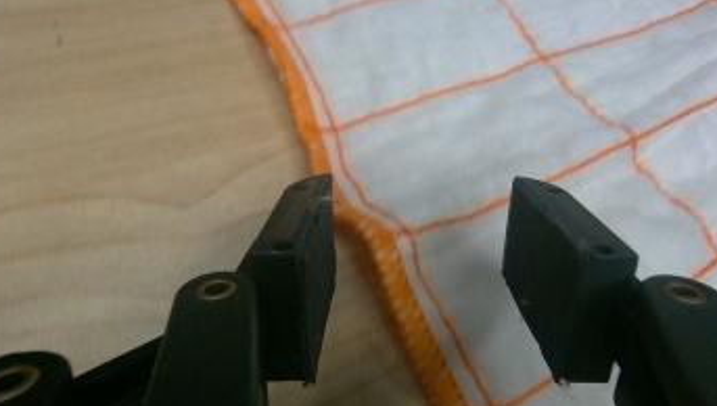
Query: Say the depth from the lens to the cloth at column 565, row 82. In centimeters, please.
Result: 15.8 centimeters.
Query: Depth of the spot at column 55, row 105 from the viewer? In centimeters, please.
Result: 13.6 centimeters.
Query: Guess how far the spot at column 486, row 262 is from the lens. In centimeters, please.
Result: 12.3 centimeters.
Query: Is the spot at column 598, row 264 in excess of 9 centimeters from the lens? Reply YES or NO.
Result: NO.
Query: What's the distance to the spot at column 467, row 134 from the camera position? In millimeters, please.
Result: 143 millimeters.
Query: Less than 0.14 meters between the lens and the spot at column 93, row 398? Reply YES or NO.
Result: YES.
